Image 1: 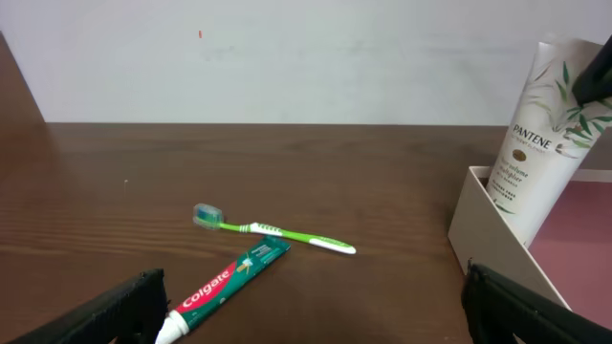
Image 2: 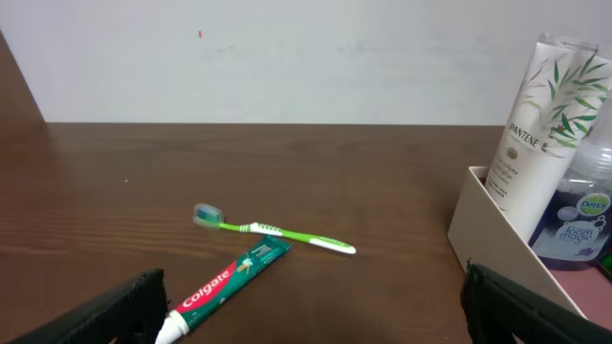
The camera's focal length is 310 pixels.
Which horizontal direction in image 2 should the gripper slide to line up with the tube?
Right
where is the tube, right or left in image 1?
Right
